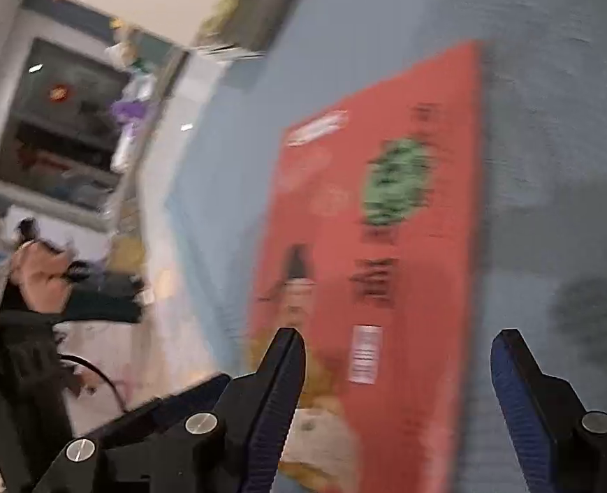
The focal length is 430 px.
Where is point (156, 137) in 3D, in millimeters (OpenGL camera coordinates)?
(-325, 228, -877)

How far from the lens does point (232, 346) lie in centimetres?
31.7

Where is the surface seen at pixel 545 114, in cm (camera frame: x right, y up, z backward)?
(9.5, 5.4, -14.7)

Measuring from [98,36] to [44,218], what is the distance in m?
2.020

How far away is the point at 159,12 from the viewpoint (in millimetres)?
1462

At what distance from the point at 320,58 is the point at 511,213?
228 mm

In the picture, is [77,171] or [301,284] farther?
[77,171]

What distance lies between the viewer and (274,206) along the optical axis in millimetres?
311

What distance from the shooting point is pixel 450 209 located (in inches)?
6.95

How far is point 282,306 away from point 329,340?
0.053 meters

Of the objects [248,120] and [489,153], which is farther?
[248,120]

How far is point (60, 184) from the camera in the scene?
457.6 cm

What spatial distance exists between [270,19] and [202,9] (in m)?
1.379

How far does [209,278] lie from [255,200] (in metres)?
0.090

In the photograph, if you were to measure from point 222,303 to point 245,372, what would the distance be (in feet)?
0.249

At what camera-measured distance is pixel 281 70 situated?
37.8 cm

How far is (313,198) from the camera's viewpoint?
27.0 centimetres

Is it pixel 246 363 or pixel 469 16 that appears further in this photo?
pixel 246 363

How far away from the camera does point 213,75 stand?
0.620 m

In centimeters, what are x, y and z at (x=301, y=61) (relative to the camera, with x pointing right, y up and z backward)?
(-0.7, 16.0, -35.0)

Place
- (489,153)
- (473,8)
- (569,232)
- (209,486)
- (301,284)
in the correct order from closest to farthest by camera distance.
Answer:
1. (209,486)
2. (569,232)
3. (489,153)
4. (473,8)
5. (301,284)

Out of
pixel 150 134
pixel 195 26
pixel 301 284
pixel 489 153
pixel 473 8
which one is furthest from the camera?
pixel 150 134

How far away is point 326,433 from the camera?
20.6 centimetres
